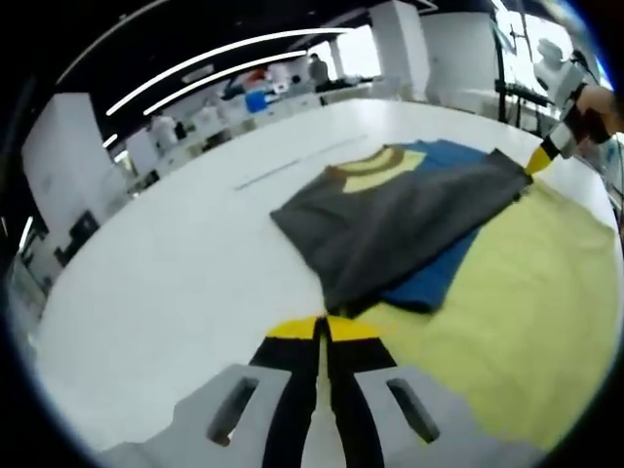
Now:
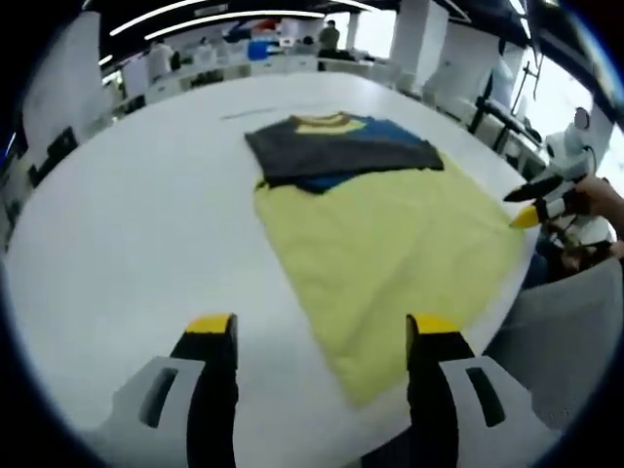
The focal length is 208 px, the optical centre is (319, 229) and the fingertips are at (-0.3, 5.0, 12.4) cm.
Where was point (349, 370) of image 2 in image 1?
out of view
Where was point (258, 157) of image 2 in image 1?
[302, 252]
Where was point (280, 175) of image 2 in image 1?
[355, 289]
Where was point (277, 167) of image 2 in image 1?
[343, 272]
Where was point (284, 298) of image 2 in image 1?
out of view
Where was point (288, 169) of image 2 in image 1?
[360, 268]
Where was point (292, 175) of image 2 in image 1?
[374, 286]
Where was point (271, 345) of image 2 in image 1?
out of view
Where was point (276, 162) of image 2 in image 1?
[337, 263]
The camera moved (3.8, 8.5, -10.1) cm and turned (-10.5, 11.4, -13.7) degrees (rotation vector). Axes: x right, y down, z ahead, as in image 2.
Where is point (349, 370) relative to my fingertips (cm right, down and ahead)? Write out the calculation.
Same point in image 1: out of view, so can't triangulate
Depth by eye ≈ 12.2 cm
Right of the camera ≈ 2.2 cm
Down from the camera ≈ 10.1 cm
From the fingertips = (right, down, depth) - fingertips = (2.2, 10.1, 12.2) - (-0.3, 5.0, 12.4) = (2.5, 5.1, -0.2) cm
Between the fingers? no
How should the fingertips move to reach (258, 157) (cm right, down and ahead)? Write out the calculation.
Same point in image 1: (302, 252)
Lens distortion: too large to triangulate
Depth by eye ≈ 26.6 cm
Right of the camera ≈ -8.4 cm
Down from the camera ≈ -9.9 cm
From the fingertips = (right, down, depth) - fingertips = (-8.4, -9.9, 26.6) - (-0.3, 5.0, 12.4) = (-8.1, -14.9, 14.2) cm
Between the fingers? no
